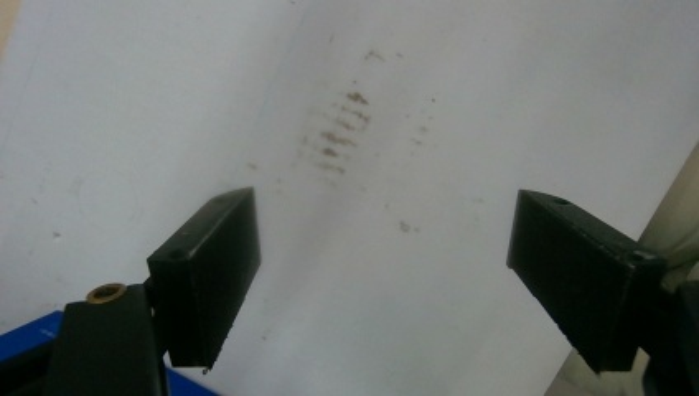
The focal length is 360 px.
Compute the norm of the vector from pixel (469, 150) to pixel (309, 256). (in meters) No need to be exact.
Just about 0.15 meters.

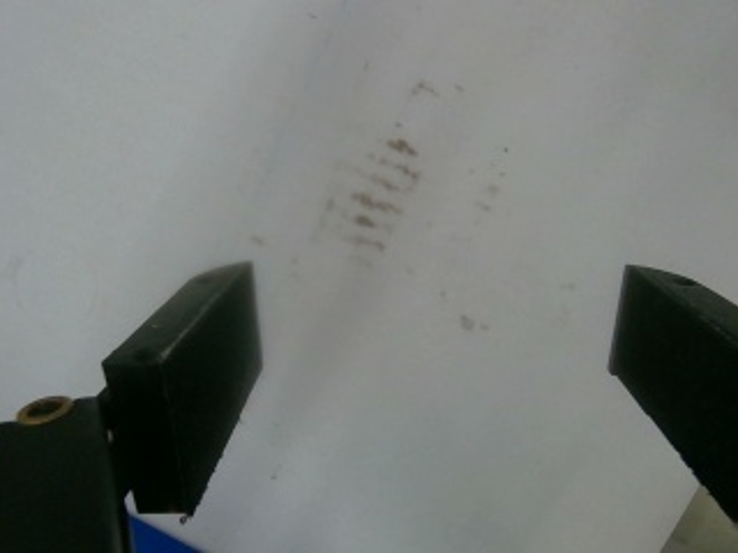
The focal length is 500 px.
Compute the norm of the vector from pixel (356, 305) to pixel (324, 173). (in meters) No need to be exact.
Just about 0.08 meters.

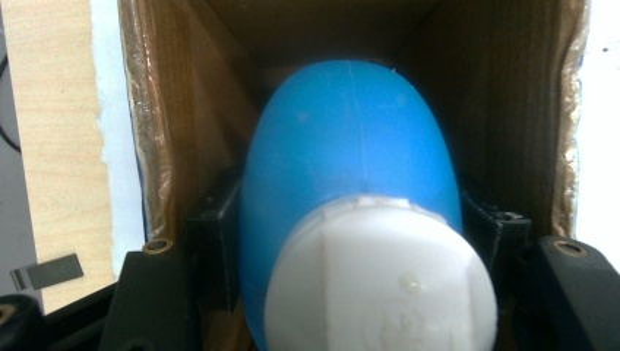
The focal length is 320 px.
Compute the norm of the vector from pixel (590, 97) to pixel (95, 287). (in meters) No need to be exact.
Just about 0.41 meters.

